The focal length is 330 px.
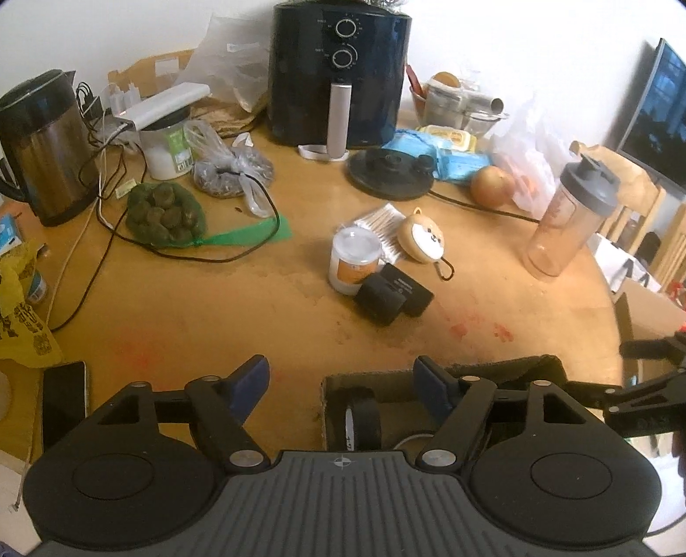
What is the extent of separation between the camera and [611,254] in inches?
22.47

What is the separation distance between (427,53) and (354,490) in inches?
38.51

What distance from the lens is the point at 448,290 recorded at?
40.5 centimetres

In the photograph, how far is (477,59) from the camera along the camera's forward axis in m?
0.737

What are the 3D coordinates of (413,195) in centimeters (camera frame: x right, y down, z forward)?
(11.3, -13.4, 50.3)

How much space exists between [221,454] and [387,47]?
1.896 ft

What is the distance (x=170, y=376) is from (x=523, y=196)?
622 mm

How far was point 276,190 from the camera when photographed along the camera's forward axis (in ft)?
1.631

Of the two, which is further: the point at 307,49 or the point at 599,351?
the point at 307,49

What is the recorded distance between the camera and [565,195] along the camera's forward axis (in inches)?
13.54

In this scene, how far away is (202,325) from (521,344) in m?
0.384

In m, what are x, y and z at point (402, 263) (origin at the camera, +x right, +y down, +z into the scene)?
(0.077, -0.020, 0.423)

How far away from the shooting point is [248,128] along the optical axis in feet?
2.044

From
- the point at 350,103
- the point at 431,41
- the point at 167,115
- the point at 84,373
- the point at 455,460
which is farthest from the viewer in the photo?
the point at 431,41

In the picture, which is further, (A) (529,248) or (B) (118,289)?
(A) (529,248)

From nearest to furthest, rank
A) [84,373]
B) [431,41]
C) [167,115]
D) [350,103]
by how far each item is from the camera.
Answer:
[84,373], [167,115], [350,103], [431,41]

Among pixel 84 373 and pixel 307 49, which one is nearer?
pixel 84 373

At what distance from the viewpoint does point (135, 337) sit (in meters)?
0.315

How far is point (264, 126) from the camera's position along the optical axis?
0.642 meters

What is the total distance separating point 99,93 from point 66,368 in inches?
31.82

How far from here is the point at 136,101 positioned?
1.973 feet

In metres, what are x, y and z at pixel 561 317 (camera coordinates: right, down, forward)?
(0.320, 0.055, 0.396)

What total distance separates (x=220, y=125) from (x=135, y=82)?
0.390m
